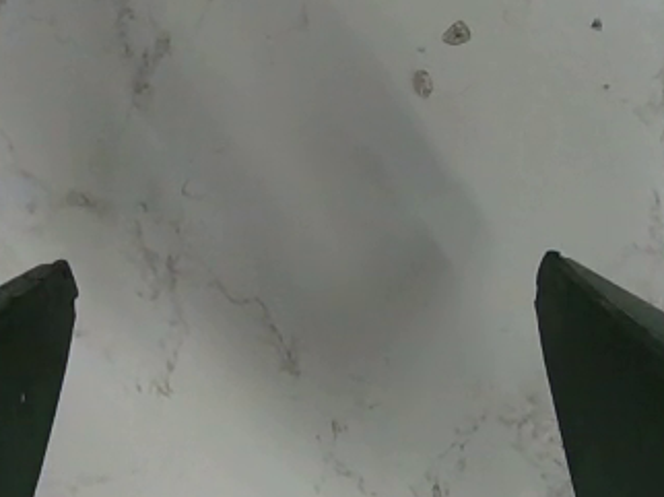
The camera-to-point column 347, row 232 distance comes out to 17.7 cm.
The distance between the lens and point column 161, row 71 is 16.6 cm.
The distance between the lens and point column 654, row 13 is 15.6 cm.
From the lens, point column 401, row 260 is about 17.9 cm away.
